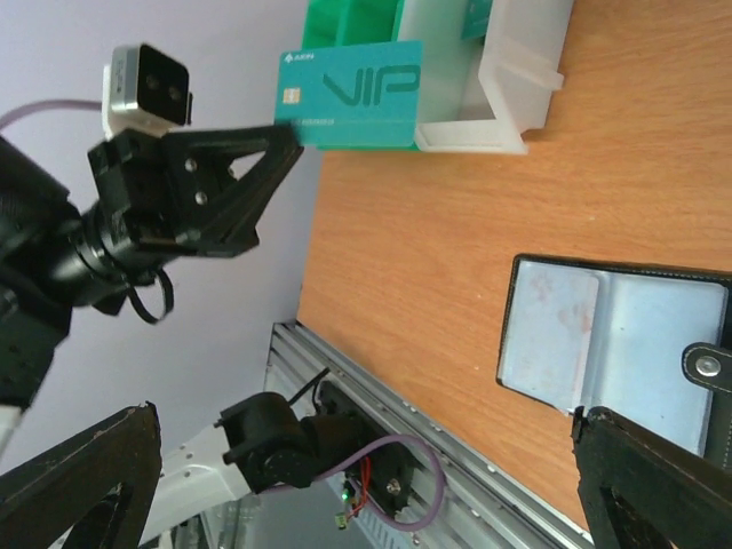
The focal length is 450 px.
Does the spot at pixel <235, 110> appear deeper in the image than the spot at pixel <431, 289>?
Yes

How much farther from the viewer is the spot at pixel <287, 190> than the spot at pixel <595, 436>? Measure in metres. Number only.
0.653

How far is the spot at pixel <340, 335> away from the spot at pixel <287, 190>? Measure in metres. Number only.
0.280

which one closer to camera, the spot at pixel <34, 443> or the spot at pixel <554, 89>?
spot at pixel <554, 89>

